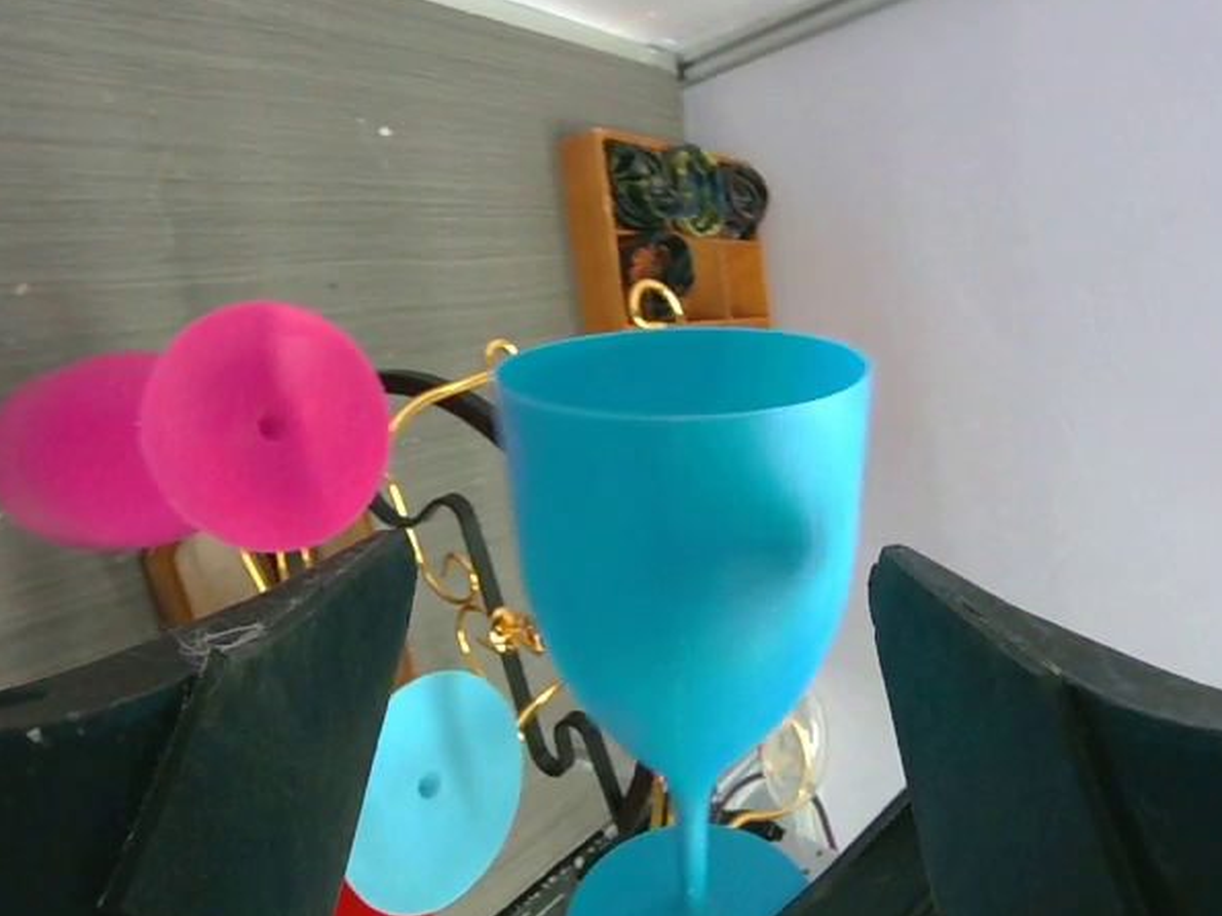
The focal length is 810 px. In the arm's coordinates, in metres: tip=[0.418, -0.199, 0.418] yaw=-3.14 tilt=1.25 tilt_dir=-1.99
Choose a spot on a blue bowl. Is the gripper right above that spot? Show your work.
Blue bowl: at (682, 532)
Going straight down, the gripper lands at: (277, 553)
Gap right in the image ≈ 0.011 m
Gap up in the image ≈ 0.003 m
Image right, in the arm's axes = (cos(yaw), sin(yaw)) = (cos(-3.14), sin(-3.14)) = (-1.000, -0.002)
Image up, in the arm's axes = (-sin(yaw), cos(yaw)) = (0.002, -1.000)
Move = gap right · image right + gap up · image up = 0.011 · (-1.000, -0.002) + 0.003 · (0.002, -1.000) = (-0.011, -0.003) m
Goal = tip + move = (0.418, -0.199) + (-0.011, -0.003) = (0.407, -0.202) m
Length of the move = √((-0.011)² + (-0.003)²) = 0.011 m
Lined up (within 0.02 m)? 0.011 < 0.02, so yes
